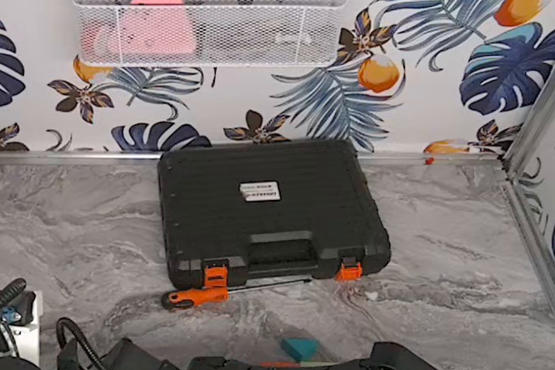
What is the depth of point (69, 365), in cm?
62.0
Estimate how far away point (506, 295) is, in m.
1.04
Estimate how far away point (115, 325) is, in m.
1.01
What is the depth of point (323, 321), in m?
1.01
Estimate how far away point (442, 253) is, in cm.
110.0
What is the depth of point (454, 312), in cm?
102.7
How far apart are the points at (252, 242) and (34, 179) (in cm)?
46.0
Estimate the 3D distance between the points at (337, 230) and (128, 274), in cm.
36.1
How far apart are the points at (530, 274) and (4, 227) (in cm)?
93.2
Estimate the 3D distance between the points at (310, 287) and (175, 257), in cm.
24.2
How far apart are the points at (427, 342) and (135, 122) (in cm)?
66.2
